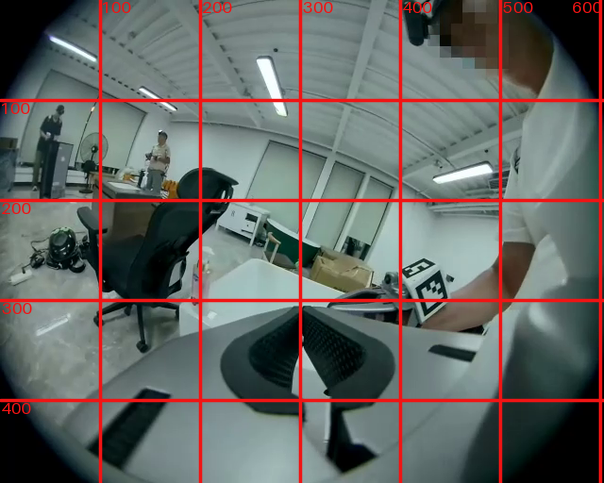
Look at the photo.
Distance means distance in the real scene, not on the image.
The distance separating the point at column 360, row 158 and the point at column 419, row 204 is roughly 6 ft.
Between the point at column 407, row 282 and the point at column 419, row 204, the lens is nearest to the point at column 407, row 282.
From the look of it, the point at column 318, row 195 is 11 ft from the camera.
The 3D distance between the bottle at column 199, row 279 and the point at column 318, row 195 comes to 10 ft.
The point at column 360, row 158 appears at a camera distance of 9 ft.
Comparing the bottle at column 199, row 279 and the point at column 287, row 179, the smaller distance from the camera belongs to the bottle at column 199, row 279.
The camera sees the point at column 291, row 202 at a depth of 11 ft.
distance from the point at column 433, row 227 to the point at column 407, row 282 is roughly 15 ft
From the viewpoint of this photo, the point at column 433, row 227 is 10 ft away.
